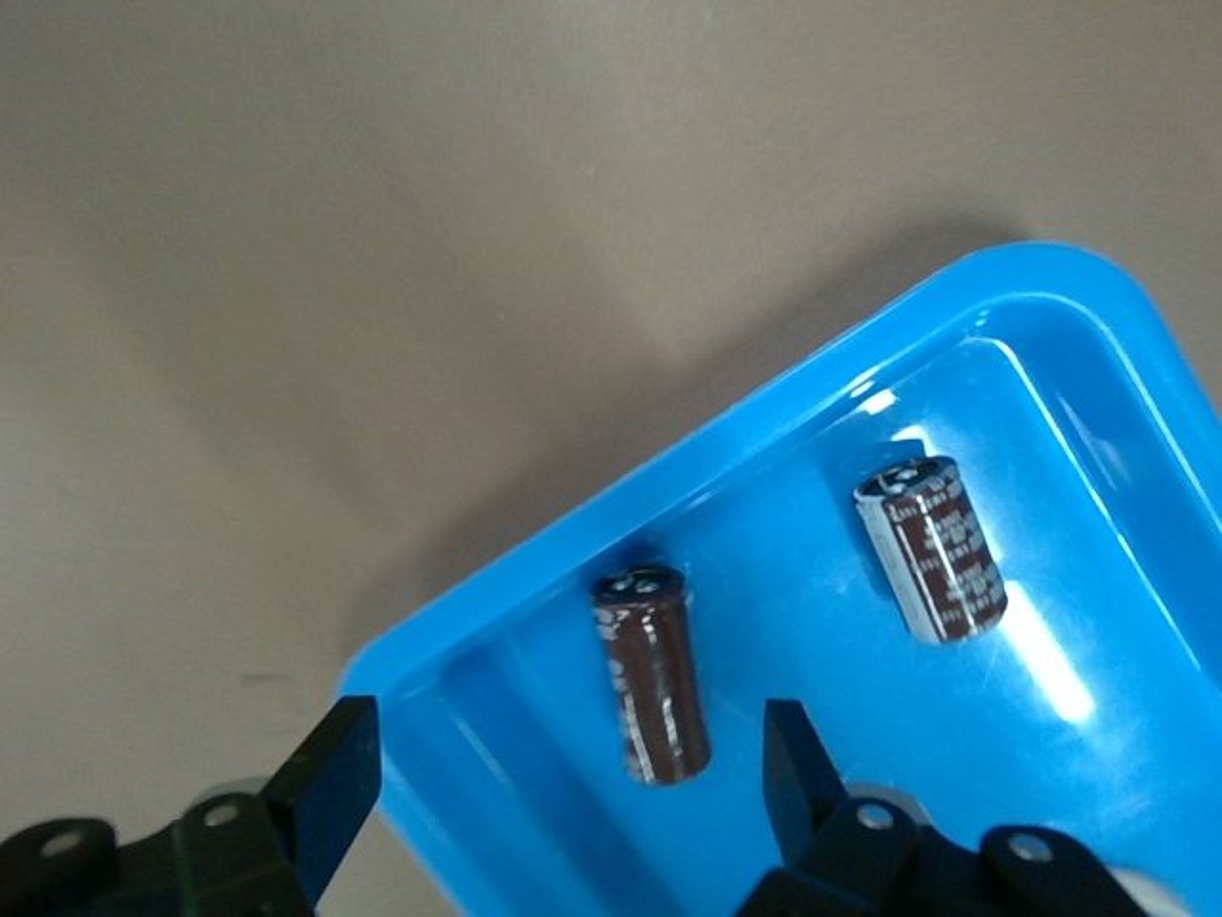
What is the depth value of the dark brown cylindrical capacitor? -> 21.7 cm
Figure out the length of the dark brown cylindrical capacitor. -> 6.6 cm
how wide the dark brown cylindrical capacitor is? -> 2.5 cm
